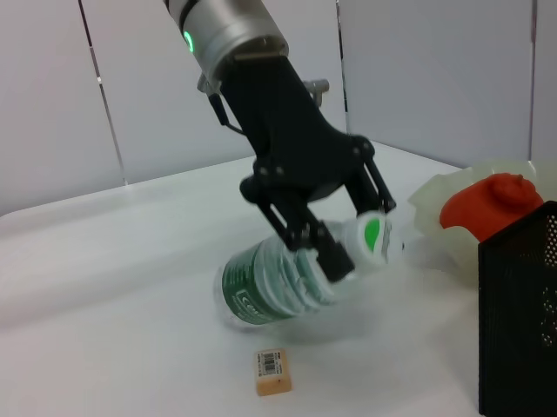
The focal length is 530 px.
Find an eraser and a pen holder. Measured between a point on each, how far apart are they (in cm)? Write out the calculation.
Eraser: at (273, 380), depth ≈ 34.1 cm
Pen holder: at (526, 247), depth ≈ 30.1 cm
Difference across the image ≈ 16.9 cm
Depth difference = 34.1 − 30.1 = 4.0 cm
Distance = √(difference across the image² + depth difference²) = √(16.9² + 4.0²) = 17.4 cm
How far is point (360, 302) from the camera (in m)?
0.44
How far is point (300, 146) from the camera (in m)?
0.30
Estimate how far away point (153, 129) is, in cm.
86.5
